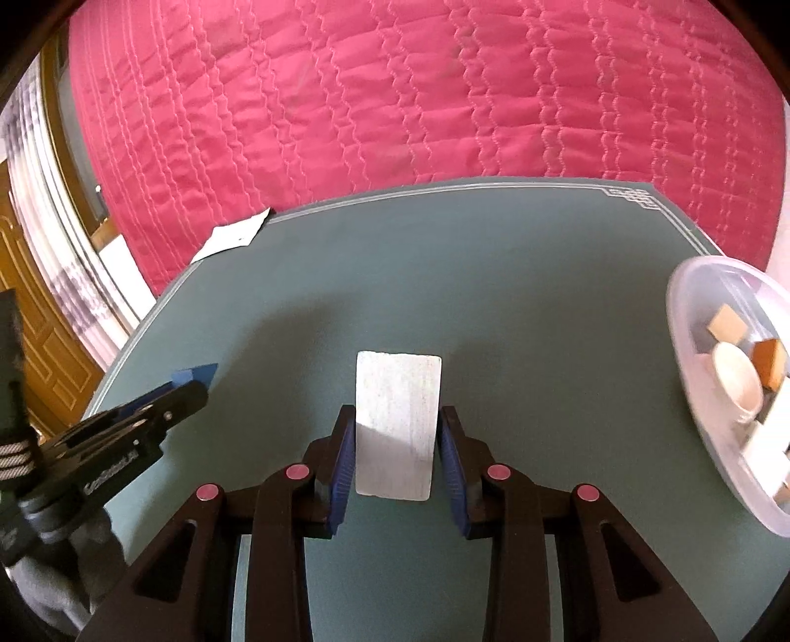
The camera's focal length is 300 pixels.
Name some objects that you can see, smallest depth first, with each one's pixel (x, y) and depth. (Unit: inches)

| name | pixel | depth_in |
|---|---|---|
| white paper | [397, 395] | 4.1 |
| white paper | [240, 233] | 17.5 |

